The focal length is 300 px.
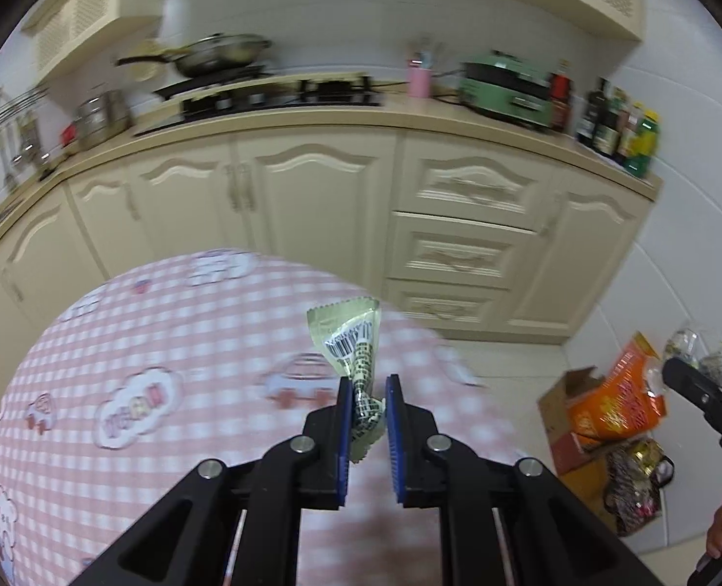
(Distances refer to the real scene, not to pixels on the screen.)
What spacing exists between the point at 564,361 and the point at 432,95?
1.167m

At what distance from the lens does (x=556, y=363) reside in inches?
40.39

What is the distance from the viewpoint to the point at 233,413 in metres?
0.184

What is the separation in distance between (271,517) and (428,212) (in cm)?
75.3

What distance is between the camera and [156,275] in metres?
0.286

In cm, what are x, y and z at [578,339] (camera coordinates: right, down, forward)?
(87.9, 17.3, 97.1)

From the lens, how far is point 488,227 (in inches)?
29.05

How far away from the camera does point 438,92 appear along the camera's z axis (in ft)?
2.916

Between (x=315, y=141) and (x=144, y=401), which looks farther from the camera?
(x=315, y=141)

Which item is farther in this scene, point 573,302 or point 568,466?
point 573,302

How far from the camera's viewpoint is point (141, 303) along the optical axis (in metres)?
0.256

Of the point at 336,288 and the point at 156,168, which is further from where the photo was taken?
the point at 156,168

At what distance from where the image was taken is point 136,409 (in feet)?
0.575

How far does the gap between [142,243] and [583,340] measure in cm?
168.6

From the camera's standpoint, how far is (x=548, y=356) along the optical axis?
1.053 m

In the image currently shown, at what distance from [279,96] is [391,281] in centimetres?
68.1

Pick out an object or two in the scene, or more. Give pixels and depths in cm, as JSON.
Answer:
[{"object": "black barcode", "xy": [352, 344], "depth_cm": 15.0}, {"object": "pink checked cloth", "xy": [121, 374], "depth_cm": 19.5}]

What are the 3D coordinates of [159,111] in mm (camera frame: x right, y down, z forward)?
(-922, -849, 960)
